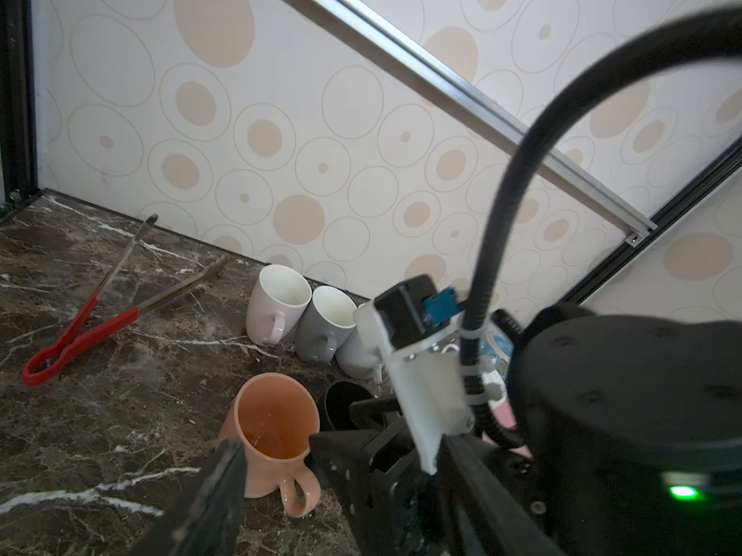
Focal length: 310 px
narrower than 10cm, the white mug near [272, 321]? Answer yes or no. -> Yes.
